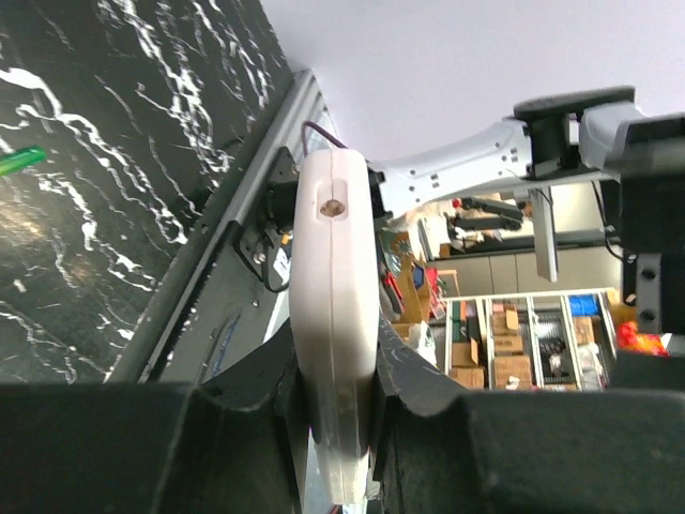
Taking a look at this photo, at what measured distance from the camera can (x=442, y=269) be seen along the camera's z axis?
5.284m

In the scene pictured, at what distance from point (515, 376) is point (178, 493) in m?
4.007

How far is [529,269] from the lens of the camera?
4796mm

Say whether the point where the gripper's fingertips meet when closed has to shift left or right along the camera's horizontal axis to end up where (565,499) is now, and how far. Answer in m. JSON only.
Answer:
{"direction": "right", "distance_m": 0.018}

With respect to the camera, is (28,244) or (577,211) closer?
(28,244)

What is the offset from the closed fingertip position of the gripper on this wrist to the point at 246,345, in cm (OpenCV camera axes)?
(-10.8, 7.6, 32.0)

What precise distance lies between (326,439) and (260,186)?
0.455 metres

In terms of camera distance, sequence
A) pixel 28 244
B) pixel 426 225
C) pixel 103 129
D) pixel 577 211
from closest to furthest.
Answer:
1. pixel 28 244
2. pixel 103 129
3. pixel 426 225
4. pixel 577 211

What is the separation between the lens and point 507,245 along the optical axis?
5.145 metres

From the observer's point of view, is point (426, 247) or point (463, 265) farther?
point (463, 265)

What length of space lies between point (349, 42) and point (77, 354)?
598 millimetres

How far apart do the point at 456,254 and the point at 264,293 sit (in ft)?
16.753

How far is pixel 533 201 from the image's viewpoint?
1039mm

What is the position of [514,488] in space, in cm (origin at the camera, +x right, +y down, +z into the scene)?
(1.2, 1.6, 2.9)

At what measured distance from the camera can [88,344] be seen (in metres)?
0.297

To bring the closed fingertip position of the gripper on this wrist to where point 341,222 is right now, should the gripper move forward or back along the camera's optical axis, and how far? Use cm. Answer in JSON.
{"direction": "back", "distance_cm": 6.8}

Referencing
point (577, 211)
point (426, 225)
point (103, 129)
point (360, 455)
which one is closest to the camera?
point (360, 455)

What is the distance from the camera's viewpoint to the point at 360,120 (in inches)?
30.76

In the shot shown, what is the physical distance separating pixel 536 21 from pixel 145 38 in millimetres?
539

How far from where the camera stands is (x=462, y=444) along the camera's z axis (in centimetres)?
3.7

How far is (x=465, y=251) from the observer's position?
17.486 feet

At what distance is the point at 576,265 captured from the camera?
14.545ft

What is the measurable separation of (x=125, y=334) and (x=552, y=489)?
35.4 centimetres

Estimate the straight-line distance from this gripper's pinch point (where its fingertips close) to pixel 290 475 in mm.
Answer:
73

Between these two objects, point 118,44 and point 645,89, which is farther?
point 645,89

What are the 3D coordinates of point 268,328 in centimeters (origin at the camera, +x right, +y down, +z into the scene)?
(-9.3, 8.3, 51.3)

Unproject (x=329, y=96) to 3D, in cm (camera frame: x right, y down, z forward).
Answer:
(-2.7, -29.7, 75.3)
